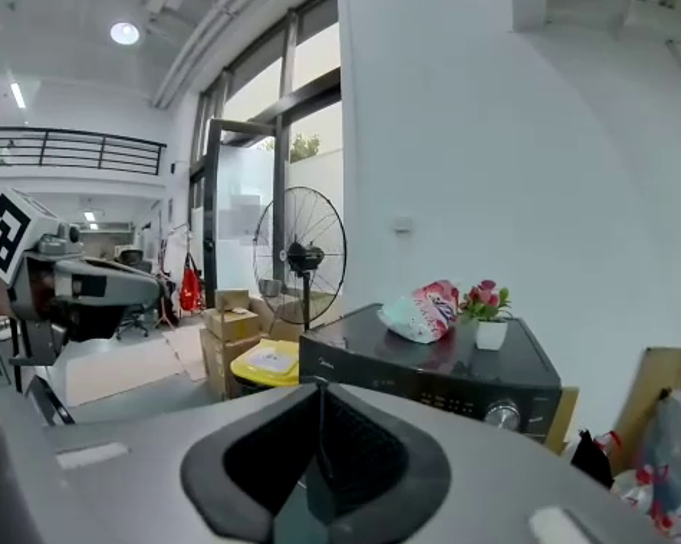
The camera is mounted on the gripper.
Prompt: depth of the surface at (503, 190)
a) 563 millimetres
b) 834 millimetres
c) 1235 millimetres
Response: b) 834 millimetres

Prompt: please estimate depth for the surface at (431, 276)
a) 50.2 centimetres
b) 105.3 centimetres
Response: b) 105.3 centimetres

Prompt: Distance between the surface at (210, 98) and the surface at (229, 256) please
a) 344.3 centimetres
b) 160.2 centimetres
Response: a) 344.3 centimetres

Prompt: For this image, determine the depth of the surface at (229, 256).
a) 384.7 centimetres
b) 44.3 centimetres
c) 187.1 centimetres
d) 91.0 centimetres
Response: c) 187.1 centimetres

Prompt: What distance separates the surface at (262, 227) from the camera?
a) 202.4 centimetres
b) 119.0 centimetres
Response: a) 202.4 centimetres

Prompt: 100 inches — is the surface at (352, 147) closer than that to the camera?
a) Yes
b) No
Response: a) Yes

